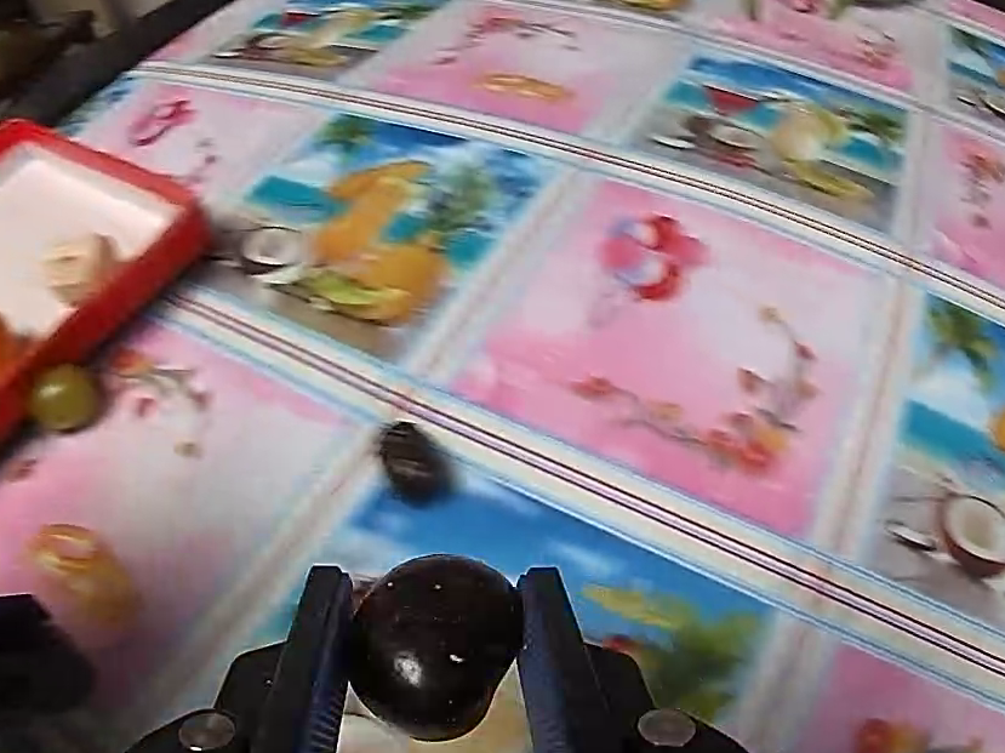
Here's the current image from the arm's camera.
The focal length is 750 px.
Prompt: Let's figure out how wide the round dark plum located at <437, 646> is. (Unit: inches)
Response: 1.0 inches

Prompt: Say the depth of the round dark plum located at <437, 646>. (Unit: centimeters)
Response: 10.7 centimeters

